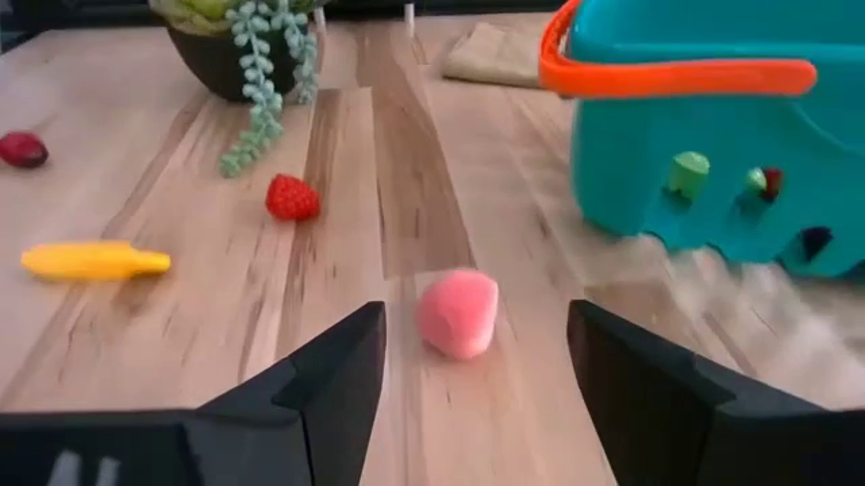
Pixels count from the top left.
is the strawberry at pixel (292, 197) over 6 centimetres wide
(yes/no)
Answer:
No.
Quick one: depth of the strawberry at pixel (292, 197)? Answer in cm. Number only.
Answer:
22.2
